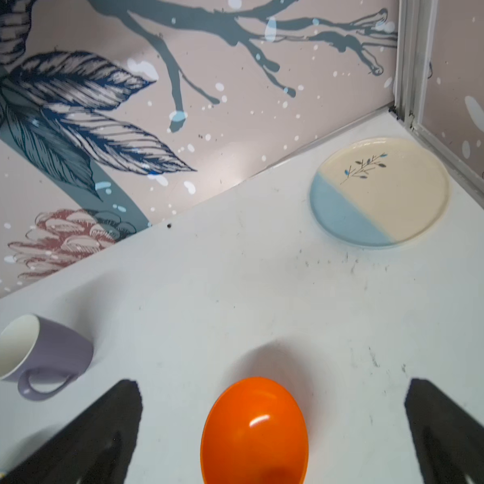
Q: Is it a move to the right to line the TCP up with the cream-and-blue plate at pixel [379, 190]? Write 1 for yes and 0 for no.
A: 1
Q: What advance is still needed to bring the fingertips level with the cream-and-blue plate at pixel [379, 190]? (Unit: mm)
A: 361
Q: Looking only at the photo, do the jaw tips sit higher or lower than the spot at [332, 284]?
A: lower
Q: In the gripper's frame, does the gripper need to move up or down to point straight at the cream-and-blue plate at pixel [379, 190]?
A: down
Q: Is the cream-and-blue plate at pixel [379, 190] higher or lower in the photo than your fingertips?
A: higher
